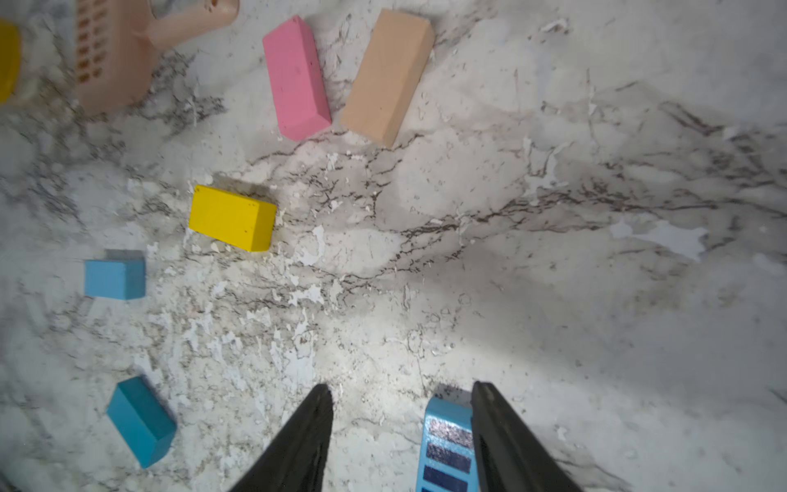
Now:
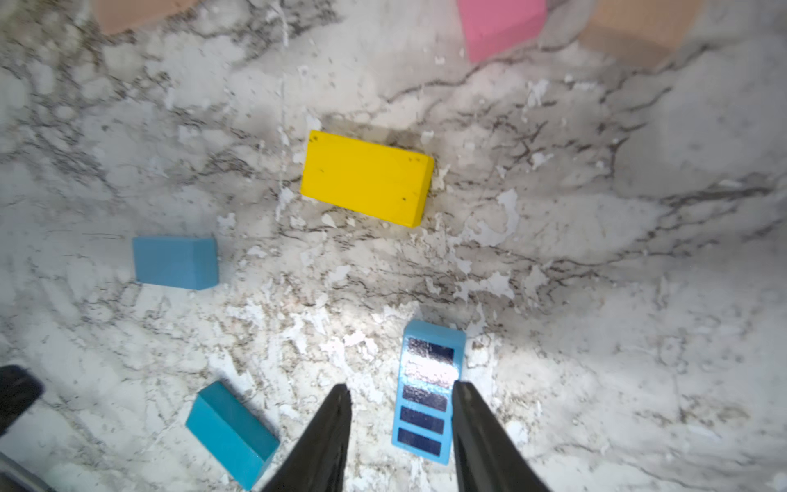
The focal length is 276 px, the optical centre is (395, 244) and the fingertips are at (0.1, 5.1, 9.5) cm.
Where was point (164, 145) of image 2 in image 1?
[118, 192]
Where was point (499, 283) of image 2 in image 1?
[315, 293]
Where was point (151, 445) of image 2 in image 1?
[87, 437]
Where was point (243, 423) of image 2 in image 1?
[150, 411]
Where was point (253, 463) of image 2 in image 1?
[151, 446]
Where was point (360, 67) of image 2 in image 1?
[236, 142]
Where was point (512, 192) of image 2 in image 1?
[320, 227]
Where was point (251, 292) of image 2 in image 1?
[164, 303]
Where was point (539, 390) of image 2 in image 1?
[340, 375]
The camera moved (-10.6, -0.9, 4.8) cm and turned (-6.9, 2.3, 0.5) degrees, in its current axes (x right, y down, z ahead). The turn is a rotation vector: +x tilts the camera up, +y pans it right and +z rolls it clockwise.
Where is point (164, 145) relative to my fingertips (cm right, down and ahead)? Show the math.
In image 1: (118, 192)
Lens distortion: small
Corrected for the turn = (118, 192) rotated by (6.9, -2.3, -0.5) degrees = (85, 156)
Parallax in x = 85 - 164 = -79 px
Pixels from centre = 85 - 395 = -310 px
Depth = (focal length × move right - pixels from centre × move ahead) / parallax = (276 × (-10.6) - (-310) × 4.8) / (-79) = (-2925.6 - (-1488)) / (-79) = -1437.6 / (-79) = 18.2 cm
Right of the camera ≈ -15.2 cm
Down from the camera ≈ -6.1 cm
From the fingertips = (right, down, depth) - fingertips = (-15.2, -6.1, 18.2) - (0.1, 5.1, 9.5) = (-15.3, -11.2, 8.7) cm
Between the fingers? no
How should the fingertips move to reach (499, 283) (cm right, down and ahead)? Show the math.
In image 1: (315, 293)
Lens distortion: small
Corrected for the turn = (315, 293) rotated by (6.9, -2.3, -0.5) degrees = (304, 260)
Parallax in x = 304 - 499 = -195 px
Pixels from centre = 304 - 395 = -91 px
Depth = (focal length × move right - pixels from centre × move ahead) / parallax = (276 × (-10.6) - (-91) × 4.8) / (-195) = (-2925.6 - (-436.8)) / (-195) = -2488.8 / (-195) = 12.8 cm
Right of the camera = (x - centre x) × depth / focal length = (499 - 395) × 12.8 / 276 = 4.8 cm
Down from the camera = (y - centre y) × depth / focal length = (283 - 244) × 12.8 / 276 = 1.8 cm
From the fingertips = (right, down, depth) - fingertips = (4.8, 1.8, 12.8) - (0.1, 5.1, 9.5) = (4.7, -3.3, 3.3) cm
Between the fingers? no
